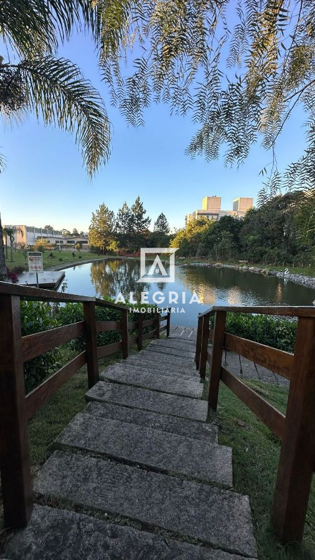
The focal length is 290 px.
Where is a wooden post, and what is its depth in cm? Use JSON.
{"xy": [216, 358], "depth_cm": 255.5}
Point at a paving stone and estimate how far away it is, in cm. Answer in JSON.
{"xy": [149, 448], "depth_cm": 196.5}
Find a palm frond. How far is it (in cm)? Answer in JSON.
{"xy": [68, 105], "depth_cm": 372.3}
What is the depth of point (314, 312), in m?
1.439
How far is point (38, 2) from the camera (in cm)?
279.4
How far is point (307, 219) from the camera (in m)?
1.718
